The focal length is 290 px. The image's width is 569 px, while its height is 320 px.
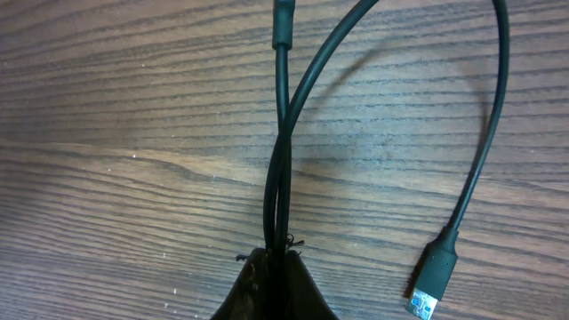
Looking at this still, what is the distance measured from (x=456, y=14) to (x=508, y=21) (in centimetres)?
2.7

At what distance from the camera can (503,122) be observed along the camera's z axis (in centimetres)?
15.4

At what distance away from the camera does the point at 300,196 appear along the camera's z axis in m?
0.167

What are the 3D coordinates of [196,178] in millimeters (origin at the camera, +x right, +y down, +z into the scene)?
(-52, 12, 176)

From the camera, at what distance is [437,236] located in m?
0.156

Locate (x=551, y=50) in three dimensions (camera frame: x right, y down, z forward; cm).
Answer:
(14.3, -5.8, 15.2)

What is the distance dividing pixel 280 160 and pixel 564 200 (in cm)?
15.9

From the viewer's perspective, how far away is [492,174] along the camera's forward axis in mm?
153

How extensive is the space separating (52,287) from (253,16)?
216mm

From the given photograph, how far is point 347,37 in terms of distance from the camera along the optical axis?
16.6cm

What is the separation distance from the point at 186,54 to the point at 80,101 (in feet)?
0.258

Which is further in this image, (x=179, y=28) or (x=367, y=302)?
(x=179, y=28)

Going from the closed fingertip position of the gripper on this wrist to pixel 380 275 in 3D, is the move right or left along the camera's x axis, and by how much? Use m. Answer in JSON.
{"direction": "right", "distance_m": 0.055}

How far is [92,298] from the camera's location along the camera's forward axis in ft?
0.597

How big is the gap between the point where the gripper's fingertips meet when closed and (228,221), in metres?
0.083

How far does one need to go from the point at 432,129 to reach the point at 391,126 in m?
0.022

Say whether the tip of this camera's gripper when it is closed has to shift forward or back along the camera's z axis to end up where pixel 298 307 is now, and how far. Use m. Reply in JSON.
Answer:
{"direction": "back", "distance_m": 0.036}

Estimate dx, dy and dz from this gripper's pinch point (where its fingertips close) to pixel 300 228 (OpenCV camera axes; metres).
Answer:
(0.011, 0.006, 0.071)

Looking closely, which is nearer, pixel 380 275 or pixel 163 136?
pixel 380 275

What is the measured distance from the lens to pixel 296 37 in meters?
0.170

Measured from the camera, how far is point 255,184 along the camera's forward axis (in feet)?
0.559

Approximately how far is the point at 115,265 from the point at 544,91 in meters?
0.267

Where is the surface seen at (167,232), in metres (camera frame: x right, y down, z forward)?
(-0.070, 0.045, 0.177)

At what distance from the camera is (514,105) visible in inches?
6.03
